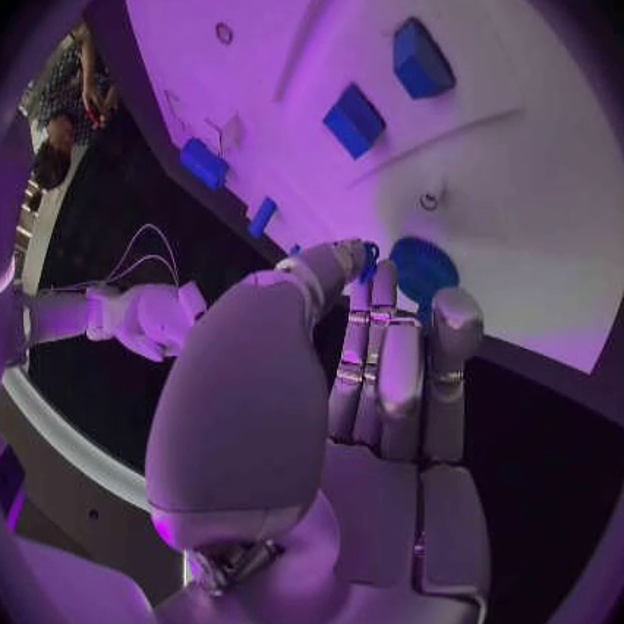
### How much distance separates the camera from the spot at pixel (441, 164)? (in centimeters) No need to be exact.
7 cm.

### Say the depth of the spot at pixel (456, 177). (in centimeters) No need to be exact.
Its depth is about 7 cm.

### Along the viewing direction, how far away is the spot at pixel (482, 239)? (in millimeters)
It's 86 mm away.

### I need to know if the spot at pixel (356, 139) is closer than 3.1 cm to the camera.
no

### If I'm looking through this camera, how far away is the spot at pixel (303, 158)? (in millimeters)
Depth: 135 mm.

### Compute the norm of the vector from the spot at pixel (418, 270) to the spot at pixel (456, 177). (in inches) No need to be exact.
3 in

